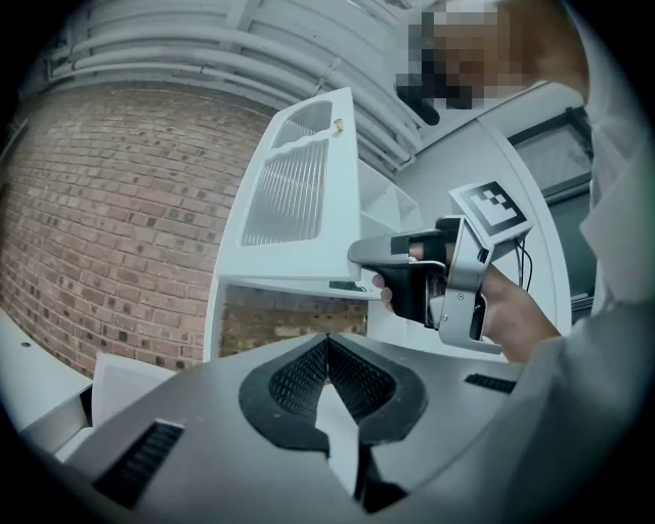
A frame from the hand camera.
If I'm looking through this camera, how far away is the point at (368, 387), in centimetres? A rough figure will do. About 6 cm from the camera.
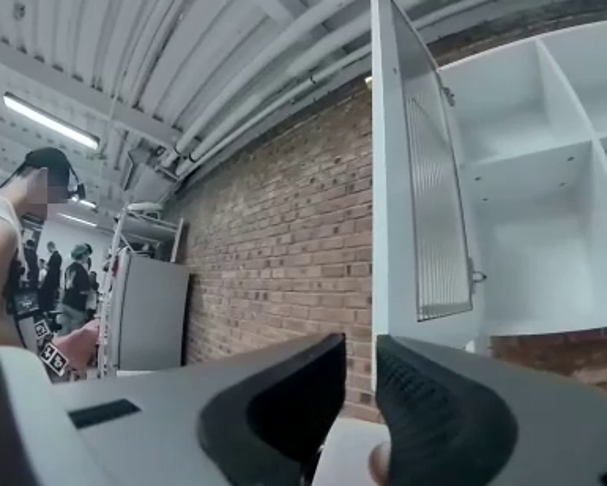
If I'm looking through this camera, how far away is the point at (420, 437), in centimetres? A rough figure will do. About 7 cm from the camera.
